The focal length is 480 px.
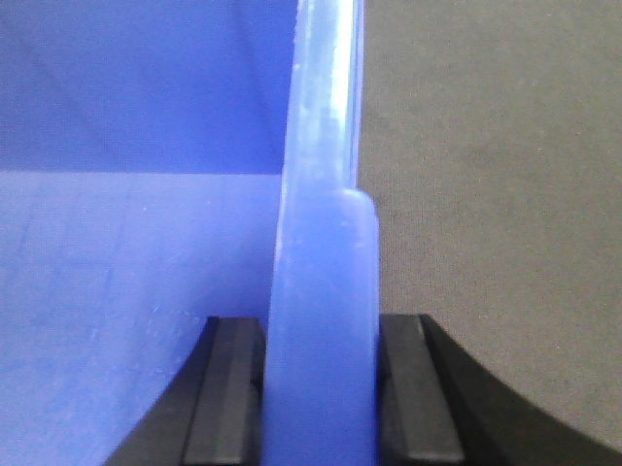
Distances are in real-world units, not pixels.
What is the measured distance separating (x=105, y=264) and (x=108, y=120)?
88mm

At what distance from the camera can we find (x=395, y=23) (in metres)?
0.502

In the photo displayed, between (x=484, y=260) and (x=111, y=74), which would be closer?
(x=111, y=74)

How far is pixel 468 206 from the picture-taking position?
39.5 cm

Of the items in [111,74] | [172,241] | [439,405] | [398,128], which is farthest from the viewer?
[398,128]

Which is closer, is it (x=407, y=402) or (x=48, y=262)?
(x=407, y=402)

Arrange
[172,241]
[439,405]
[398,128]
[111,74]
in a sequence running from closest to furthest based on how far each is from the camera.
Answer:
[439,405]
[111,74]
[172,241]
[398,128]

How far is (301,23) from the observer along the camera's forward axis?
12.3 cm

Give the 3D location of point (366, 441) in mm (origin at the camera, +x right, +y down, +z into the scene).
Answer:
(11, 43, 93)

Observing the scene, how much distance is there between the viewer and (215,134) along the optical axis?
0.278m

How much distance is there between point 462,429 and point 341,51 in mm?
87

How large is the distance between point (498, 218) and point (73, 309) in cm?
31.3

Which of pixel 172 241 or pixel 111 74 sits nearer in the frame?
pixel 111 74

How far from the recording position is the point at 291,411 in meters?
0.094

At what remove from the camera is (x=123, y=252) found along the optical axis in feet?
0.983

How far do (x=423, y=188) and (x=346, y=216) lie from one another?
1.028 ft

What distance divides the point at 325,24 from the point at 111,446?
236mm

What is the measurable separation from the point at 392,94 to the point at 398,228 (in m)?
0.143

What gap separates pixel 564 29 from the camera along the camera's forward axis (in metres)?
0.493

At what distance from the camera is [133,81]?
0.795ft

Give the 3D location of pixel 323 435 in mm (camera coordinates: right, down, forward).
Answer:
(3, 42, 93)

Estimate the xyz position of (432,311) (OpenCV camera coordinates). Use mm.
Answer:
(92, 69, 352)

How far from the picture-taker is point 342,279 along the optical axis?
100mm
